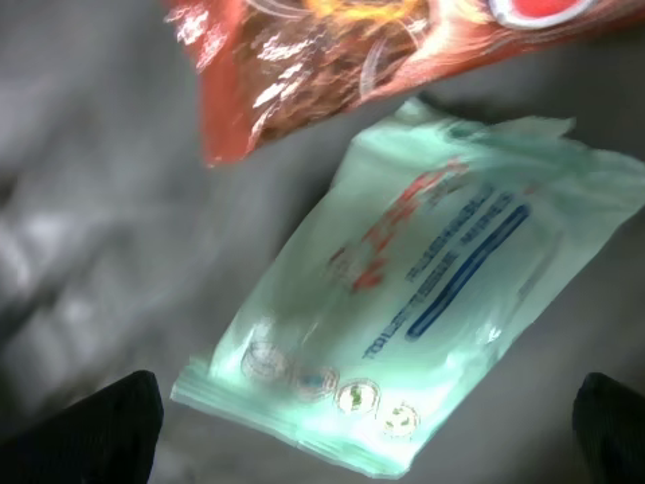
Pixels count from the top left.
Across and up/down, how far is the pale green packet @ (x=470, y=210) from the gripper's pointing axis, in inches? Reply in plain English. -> To line the gripper up with the pale green packet @ (x=470, y=210) in its own frame, it should move 1.2 inches to the right and 1.1 inches up.
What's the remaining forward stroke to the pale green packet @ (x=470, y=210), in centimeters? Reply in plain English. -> In the gripper's forward direction, the gap from the tips to the pale green packet @ (x=470, y=210) measures 3.9 centimeters.
